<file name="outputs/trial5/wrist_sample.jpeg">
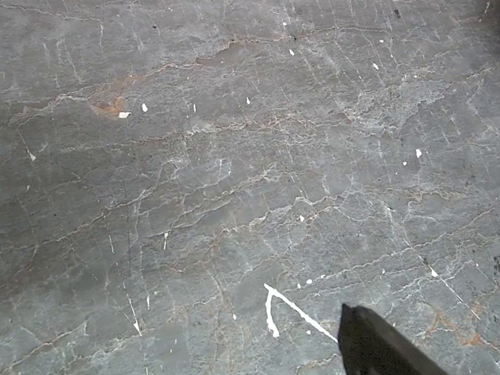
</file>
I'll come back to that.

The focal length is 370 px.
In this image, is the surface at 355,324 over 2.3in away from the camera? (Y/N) Y.
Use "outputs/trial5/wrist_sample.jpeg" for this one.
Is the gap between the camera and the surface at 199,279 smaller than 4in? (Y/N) N.
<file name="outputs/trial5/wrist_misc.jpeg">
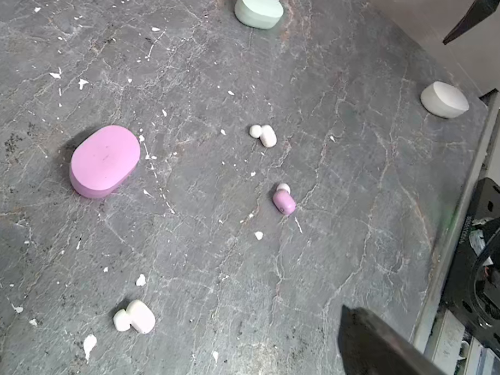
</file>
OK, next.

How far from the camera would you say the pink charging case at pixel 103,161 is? 10.3in.
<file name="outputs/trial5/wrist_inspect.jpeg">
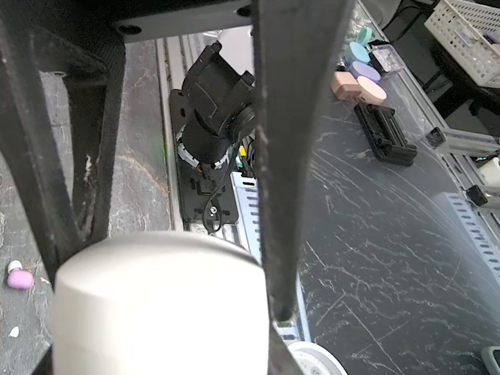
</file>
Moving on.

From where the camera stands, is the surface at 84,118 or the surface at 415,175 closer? The surface at 84,118.
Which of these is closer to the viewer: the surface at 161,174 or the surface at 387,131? The surface at 161,174.
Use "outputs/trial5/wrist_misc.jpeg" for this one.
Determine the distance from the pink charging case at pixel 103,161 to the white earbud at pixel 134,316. 4.1in.
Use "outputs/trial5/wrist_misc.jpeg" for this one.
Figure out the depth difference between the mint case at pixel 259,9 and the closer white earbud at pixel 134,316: 7.1in.
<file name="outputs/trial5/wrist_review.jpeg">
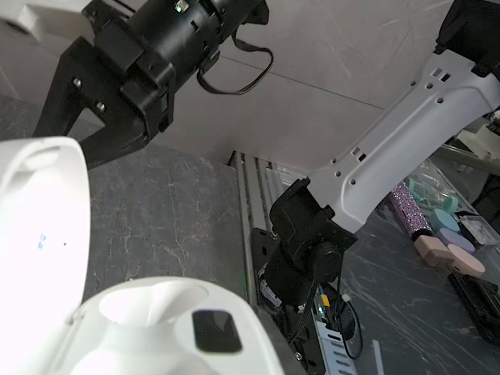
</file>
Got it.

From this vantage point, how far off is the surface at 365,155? 16.7in.
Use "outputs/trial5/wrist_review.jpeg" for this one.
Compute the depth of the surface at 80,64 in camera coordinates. 7.9in.
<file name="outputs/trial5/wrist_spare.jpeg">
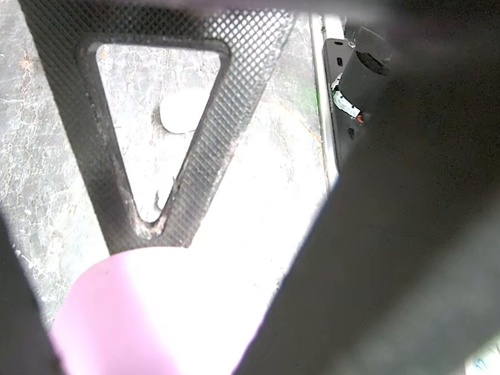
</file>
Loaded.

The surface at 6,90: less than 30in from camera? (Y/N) Y.
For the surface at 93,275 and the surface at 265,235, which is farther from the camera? The surface at 265,235.
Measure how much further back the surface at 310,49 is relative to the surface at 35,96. 4.9in.
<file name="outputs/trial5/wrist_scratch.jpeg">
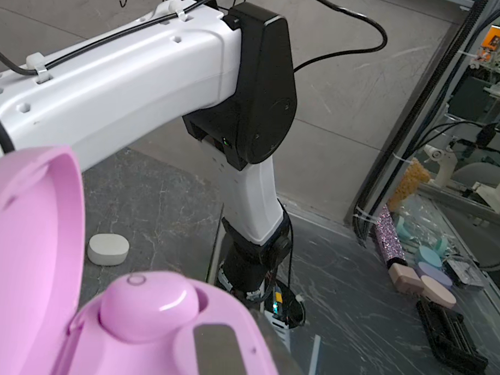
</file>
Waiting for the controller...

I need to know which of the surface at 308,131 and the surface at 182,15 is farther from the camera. The surface at 308,131.
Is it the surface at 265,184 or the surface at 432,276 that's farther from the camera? The surface at 432,276.
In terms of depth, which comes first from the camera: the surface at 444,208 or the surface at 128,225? The surface at 128,225.
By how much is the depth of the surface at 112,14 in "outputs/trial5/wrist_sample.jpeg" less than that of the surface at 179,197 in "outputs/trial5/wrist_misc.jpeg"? 3.4in.
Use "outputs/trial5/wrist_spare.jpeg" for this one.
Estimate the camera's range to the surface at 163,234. 3.9in.
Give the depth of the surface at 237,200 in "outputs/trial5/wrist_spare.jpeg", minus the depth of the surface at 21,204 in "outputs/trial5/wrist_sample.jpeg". 7.7in.
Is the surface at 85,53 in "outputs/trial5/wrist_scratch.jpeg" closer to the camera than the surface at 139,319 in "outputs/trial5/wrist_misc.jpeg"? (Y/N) Y.
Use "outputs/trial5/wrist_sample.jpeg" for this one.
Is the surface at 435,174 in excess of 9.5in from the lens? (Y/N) Y.
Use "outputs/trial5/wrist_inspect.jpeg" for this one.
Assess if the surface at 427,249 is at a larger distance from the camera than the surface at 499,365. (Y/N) Y.
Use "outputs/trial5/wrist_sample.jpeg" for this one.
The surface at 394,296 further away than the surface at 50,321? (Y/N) Y.
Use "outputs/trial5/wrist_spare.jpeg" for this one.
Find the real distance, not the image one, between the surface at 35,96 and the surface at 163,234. 15.1in.
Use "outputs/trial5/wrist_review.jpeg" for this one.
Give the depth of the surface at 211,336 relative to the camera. 3.1in.
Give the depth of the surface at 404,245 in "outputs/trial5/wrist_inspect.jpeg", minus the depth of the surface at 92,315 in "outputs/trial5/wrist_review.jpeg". 19.6in.
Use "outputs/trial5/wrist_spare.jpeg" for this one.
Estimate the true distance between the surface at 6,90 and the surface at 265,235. 13.2in.
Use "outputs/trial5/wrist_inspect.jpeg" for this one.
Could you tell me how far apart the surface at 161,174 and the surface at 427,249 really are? 15.2in.
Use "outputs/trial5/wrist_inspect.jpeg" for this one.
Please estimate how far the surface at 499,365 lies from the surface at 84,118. 21.8in.
